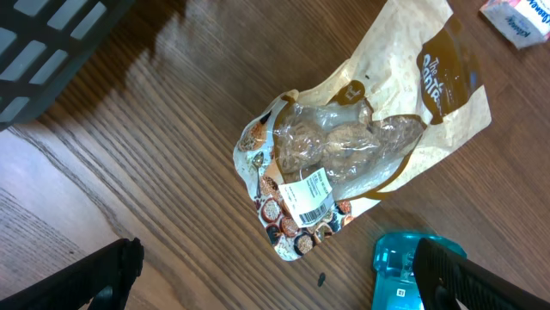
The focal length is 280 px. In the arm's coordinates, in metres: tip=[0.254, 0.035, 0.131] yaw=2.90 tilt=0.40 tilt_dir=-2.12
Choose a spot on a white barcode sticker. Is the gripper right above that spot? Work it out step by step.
White barcode sticker: at (306, 194)
Where the gripper would land: (255, 188)
Error right in the picture ≈ 0.039 m
Error up in the picture ≈ -0.005 m
Picture right, in the arm's axes = (cos(yaw), sin(yaw)) = (cos(2.90), sin(2.90)) = (-0.971, 0.239)
Picture up, in the arm's axes = (-sin(yaw), cos(yaw)) = (-0.239, -0.971)
Move = error right * picture right + error up * picture up = 0.039 * (-0.971, 0.239) + (-0.005) * (-0.239, -0.971) = (-0.037, 0.014) m
New position = tip + move = (0.254, 0.035) + (-0.037, 0.014) = (0.217, 0.049) m
Distance to move = sqrt((-0.037)^2 + 0.014^2) = 0.040 m
Lined up (within 0.02 m)? 0.040 >= 0.02, so no
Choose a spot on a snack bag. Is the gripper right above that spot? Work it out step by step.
Snack bag: at (345, 138)
Where the gripper would land: (255, 188)
Error right in the picture ≈ 0.066 m
Error up in the picture ≈ 0.038 m
Picture right, in the arm's axes = (cos(yaw), sin(yaw)) = (cos(2.90), sin(2.90)) = (-0.971, 0.239)
Picture up, in the arm's axes = (-sin(yaw), cos(yaw)) = (-0.239, -0.971)
Move = error right * picture right + error up * picture up = 0.066 * (-0.971, 0.239) + 0.038 * (-0.239, -0.971) = (-0.073, -0.021) m
New position = tip + move = (0.254, 0.035) + (-0.073, -0.021) = (0.181, 0.014) m
Distance to move = sqrt((-0.073)^2 + (-0.021)^2) = 0.076 m
Lined up (within 0.02 m)? 0.076 >= 0.02, so no
